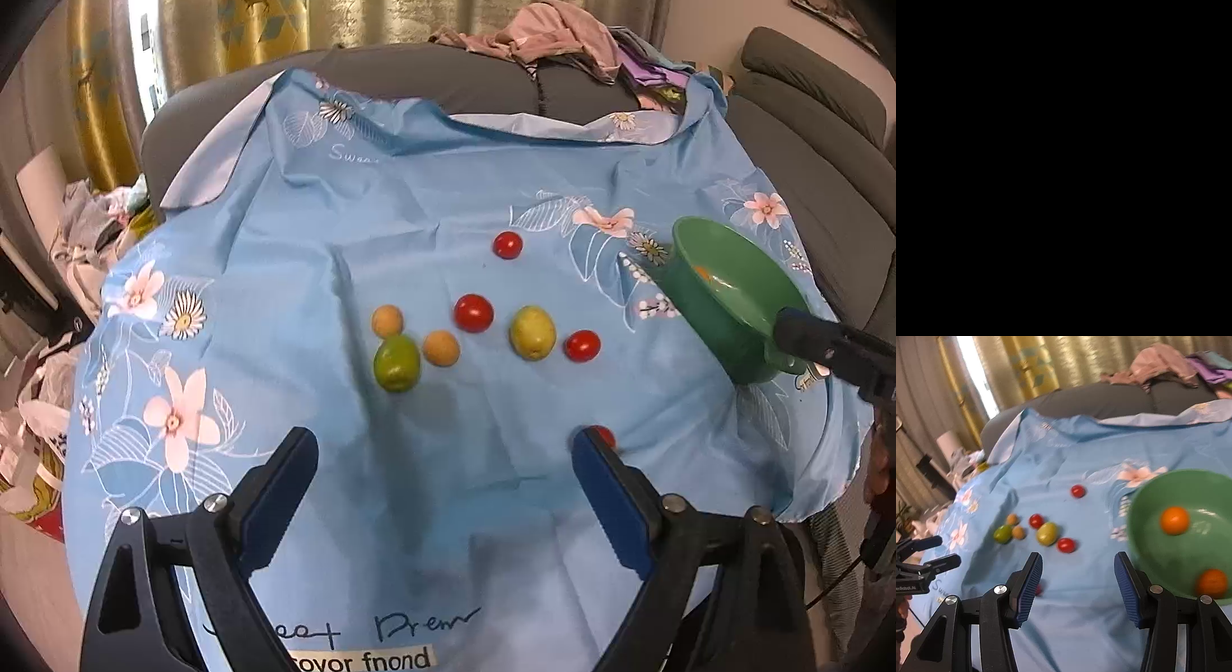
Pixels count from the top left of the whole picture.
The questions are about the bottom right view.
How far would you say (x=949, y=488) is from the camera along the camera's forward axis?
1.289 m

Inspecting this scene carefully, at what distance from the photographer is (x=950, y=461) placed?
2.483 ft

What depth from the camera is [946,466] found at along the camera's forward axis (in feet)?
4.328

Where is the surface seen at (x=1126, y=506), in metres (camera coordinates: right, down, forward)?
(0.099, 0.004, 0.265)

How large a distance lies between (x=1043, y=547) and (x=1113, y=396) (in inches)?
21.91

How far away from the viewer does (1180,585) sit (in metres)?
0.166

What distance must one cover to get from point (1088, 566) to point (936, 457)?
169.4 cm

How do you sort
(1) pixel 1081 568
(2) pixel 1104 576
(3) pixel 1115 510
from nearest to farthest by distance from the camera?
(2) pixel 1104 576 → (1) pixel 1081 568 → (3) pixel 1115 510

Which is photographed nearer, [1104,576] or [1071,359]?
[1104,576]

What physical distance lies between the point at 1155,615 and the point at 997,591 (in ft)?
0.241

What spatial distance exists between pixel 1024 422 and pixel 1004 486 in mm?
317

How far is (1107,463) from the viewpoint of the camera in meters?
0.432

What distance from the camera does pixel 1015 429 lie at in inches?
25.51

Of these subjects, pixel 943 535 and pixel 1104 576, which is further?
pixel 943 535

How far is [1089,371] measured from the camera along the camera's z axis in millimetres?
812

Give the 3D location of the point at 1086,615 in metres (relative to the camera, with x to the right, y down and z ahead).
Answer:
(0.023, 0.130, 0.175)

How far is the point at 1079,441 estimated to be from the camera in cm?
60.8
